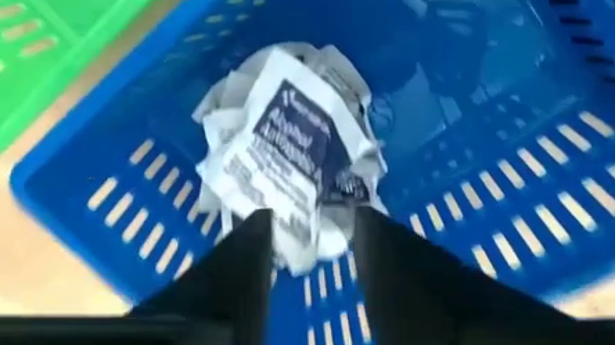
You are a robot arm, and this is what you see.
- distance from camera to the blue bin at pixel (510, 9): 0.135 meters
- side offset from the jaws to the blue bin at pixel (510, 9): Right by 0.063 meters
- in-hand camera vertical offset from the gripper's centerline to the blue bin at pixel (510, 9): Up by 0.048 meters
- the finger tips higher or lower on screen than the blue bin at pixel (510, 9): Lower
